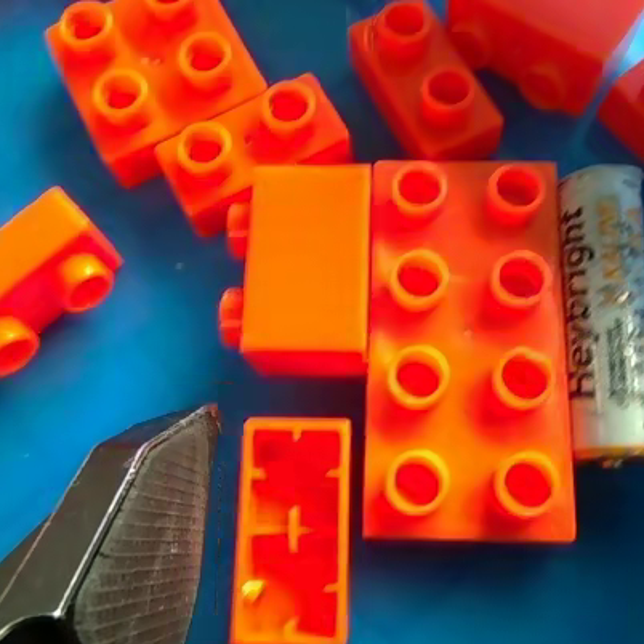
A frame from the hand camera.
Swiping on a touchscreen showing this image from the orange brick near (470, 420) straight over to the grey-silver battery near (612, 369), would the swipe go right or left? Right.
If you subtract the horizontal image position of the orange brick near (470, 420) from that of the grey-silver battery near (612, 369), measured from the left edge, is the result positive? Yes.
